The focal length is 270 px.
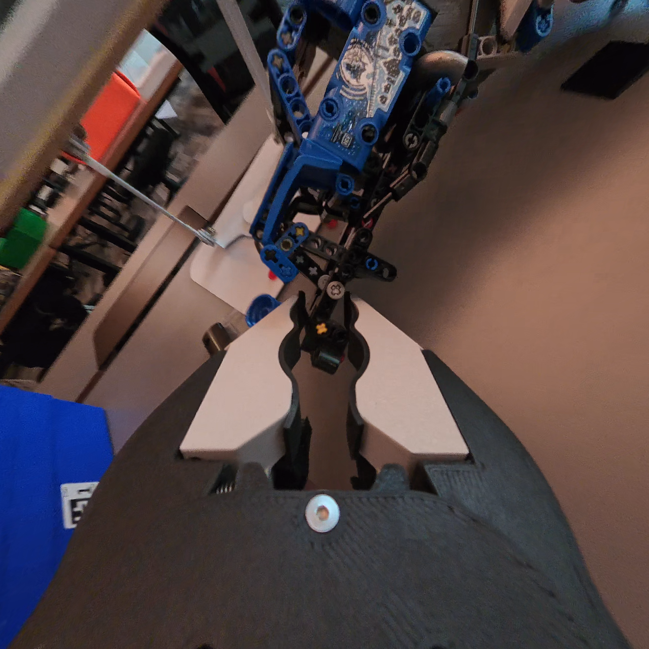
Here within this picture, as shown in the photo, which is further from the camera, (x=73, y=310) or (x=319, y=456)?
(x=73, y=310)

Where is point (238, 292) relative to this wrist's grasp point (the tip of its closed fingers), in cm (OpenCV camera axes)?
(-8.4, -1.5, 11.5)

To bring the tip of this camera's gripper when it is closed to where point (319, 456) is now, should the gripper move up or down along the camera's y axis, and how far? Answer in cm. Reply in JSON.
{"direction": "down", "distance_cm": 9.7}

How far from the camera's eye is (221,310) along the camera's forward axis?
277 millimetres

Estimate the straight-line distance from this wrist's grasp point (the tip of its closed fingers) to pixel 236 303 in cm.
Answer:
13.9

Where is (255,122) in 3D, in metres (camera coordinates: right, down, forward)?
(-0.100, -0.295, 0.398)

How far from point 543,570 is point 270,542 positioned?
46mm

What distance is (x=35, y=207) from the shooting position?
161.5cm

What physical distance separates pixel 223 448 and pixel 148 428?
21 millimetres

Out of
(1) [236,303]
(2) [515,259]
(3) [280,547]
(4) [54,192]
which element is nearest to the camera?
(3) [280,547]

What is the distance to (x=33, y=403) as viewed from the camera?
266mm

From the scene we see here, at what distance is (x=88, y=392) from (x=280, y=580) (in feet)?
1.52

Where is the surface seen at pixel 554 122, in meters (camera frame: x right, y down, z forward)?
(0.140, -0.123, 0.166)

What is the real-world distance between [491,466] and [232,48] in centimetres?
127.6

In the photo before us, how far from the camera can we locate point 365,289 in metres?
0.19

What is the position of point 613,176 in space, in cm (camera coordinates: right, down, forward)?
(14.8, -7.6, 14.0)

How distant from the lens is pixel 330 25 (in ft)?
0.32

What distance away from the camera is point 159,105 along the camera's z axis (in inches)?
50.29

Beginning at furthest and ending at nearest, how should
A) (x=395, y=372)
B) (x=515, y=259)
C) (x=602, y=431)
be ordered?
(x=515, y=259) → (x=602, y=431) → (x=395, y=372)

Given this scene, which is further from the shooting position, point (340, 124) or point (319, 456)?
point (319, 456)

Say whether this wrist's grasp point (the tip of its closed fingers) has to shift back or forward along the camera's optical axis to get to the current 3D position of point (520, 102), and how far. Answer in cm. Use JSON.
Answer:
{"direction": "forward", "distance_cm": 3.1}

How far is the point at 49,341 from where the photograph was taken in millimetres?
1580

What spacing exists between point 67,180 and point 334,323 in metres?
2.21

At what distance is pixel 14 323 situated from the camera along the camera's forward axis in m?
1.35

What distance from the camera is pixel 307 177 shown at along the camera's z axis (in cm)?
10.2

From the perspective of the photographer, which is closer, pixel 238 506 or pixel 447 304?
pixel 238 506

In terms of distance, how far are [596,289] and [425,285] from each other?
0.255 ft
